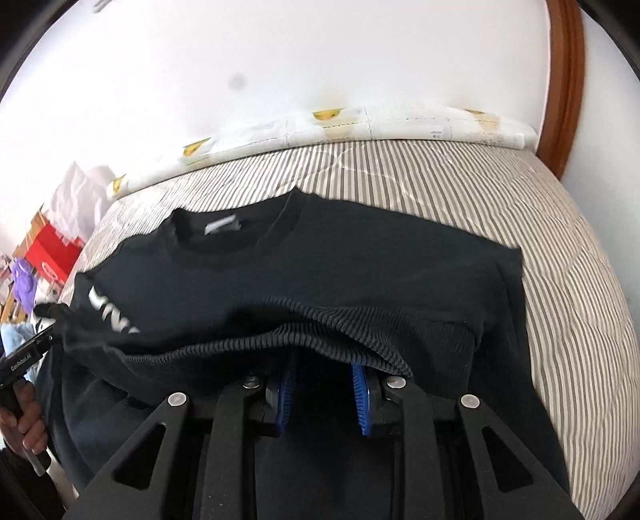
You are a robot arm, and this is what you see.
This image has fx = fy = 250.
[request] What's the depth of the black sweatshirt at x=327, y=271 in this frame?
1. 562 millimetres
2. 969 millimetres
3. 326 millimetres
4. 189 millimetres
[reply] 4.
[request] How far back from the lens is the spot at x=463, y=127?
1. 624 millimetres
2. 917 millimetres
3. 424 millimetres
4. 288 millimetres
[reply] 4.
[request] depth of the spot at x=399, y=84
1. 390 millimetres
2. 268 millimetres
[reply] 2.
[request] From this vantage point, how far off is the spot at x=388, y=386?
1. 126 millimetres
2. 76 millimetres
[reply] 2.
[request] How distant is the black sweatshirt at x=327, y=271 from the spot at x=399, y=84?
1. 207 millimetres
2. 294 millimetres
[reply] 2.
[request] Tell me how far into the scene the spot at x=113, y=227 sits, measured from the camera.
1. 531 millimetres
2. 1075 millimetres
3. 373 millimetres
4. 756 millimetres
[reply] 3.
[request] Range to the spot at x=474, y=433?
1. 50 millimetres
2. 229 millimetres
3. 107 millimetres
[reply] 1.
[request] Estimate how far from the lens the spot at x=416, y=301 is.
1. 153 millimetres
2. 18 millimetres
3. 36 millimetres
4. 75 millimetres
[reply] 1.
